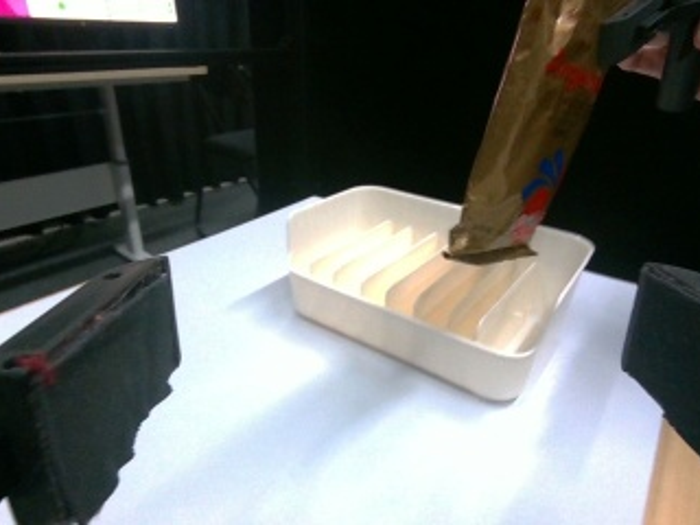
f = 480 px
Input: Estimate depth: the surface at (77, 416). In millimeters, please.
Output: 61 millimeters
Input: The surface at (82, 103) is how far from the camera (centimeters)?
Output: 174.9 centimeters
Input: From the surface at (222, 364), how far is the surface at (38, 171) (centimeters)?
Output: 172.8 centimeters
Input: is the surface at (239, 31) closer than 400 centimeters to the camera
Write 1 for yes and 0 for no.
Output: 1
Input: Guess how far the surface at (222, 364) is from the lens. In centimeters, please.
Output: 37.6 centimeters
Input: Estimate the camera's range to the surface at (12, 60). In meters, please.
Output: 0.973 meters
